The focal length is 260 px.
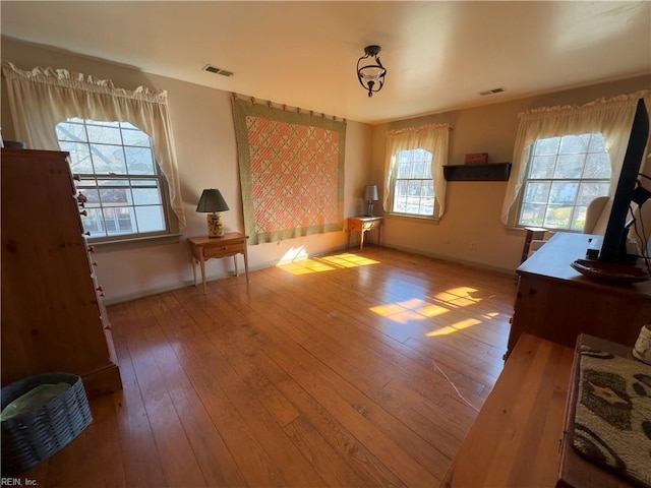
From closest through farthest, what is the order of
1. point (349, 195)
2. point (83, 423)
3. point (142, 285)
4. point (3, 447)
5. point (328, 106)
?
1. point (3, 447)
2. point (83, 423)
3. point (142, 285)
4. point (328, 106)
5. point (349, 195)

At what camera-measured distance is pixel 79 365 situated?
4.90 feet

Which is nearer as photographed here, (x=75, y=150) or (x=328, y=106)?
(x=75, y=150)

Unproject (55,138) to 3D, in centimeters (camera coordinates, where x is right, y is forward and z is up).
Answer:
(-233, 222, 91)

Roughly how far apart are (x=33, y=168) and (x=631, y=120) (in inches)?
192

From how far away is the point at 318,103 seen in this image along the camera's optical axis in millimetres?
3580

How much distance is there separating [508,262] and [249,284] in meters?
3.62

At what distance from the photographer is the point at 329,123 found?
165 inches

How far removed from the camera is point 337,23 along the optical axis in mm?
1812

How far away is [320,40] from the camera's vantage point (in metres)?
2.01

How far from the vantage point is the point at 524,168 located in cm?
337

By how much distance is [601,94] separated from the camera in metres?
2.81

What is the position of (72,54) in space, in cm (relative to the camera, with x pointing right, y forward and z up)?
(-220, 223, 165)

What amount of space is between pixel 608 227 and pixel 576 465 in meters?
1.20

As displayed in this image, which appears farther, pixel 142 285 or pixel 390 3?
pixel 142 285

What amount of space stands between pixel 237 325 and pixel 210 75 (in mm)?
2565

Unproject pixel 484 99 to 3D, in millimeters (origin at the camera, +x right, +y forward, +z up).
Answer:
(2094, 3381, 1907)

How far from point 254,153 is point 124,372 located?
2733mm

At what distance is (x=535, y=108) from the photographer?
3.21 m

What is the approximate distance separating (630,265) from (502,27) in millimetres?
1769

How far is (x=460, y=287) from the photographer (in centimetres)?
323

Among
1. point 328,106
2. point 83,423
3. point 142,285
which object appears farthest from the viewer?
point 328,106

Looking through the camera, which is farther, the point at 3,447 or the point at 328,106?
the point at 328,106
